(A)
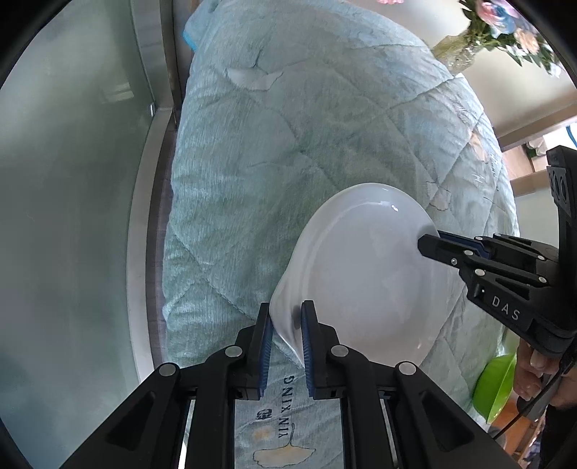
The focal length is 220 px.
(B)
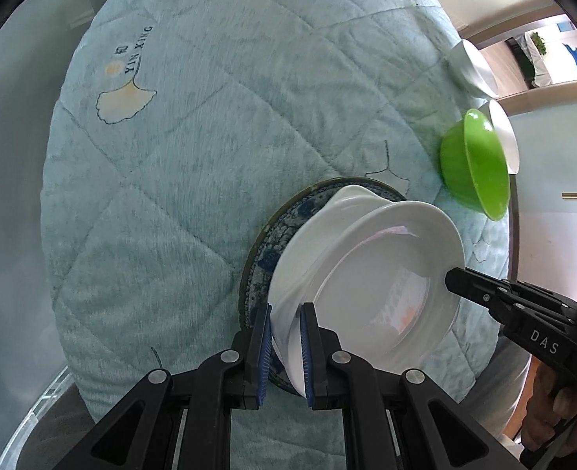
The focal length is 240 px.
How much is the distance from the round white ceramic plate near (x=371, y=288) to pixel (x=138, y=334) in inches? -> 6.4 in
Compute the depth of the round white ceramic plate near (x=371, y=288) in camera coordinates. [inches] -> 6.0 in
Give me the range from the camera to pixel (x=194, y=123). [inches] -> 5.6 in
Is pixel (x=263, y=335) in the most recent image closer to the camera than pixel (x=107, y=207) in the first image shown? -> Yes
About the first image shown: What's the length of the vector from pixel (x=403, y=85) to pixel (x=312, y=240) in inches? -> 8.4 in
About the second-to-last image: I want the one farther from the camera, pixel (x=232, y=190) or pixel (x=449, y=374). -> Pixel (x=449, y=374)
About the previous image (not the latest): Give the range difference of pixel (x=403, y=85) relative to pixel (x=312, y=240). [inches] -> 2.2 in
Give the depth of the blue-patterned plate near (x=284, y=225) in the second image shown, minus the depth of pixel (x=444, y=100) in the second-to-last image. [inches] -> -1.7 in
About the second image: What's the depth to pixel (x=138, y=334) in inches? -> 5.1 in
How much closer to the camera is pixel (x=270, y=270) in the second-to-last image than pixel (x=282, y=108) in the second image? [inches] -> 2.0 in
